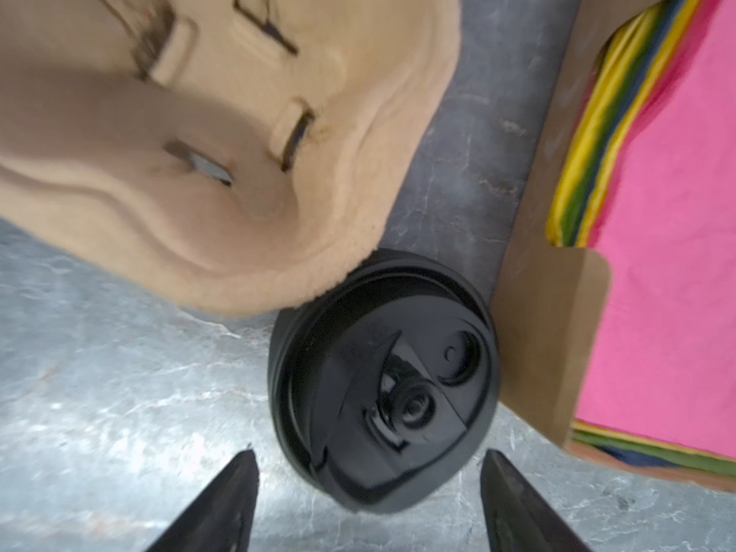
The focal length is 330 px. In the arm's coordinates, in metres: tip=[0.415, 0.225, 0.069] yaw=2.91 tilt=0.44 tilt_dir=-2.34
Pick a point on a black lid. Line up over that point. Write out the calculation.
Black lid: at (384, 377)
Where the gripper would land: (358, 452)
Gap right in the image ≈ 0.008 m
Gap up in the image ≈ 0.021 m
Image right, in the arm's axes = (cos(yaw), sin(yaw)) = (cos(2.91), sin(2.91)) = (-0.973, 0.230)
Image up, in the arm's axes = (-sin(yaw), cos(yaw)) = (-0.230, -0.973)
Move = gap right * image right + gap up * image up = 0.008 * (-0.973, 0.230) + 0.021 * (-0.230, -0.973) = (-0.013, -0.019) m
New position = tip + move = (0.415, 0.225) + (-0.013, -0.019) = (0.402, 0.206) m
Distance to move = sqrt((-0.013)^2 + (-0.019)^2) = 0.023 m
Lined up before moving (within 0.02 m)? 0.023 >= 0.02, so no
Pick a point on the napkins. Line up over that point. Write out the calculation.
Napkins: at (732, 203)
Where the gripper would land: (358, 452)
Gap right in the image ≈ 0.143 m
Gap up in the image ≈ 0.075 m
Image right, in the arm's axes = (cos(yaw), sin(yaw)) = (cos(2.91), sin(2.91)) = (-0.973, 0.230)
Image up, in the arm's axes = (-sin(yaw), cos(yaw)) = (-0.230, -0.973)
Move = gap right * image right + gap up * image up = 0.143 * (-0.973, 0.230) + 0.075 * (-0.230, -0.973) = (-0.156, -0.040) m
New position = tip + move = (0.415, 0.225) + (-0.156, -0.040) = (0.259, 0.185) m
Distance to move = sqrt((-0.156)^2 + (-0.040)^2) = 0.161 m
Lined up before moving (within 0.02 m)? 0.161 >= 0.02, so no
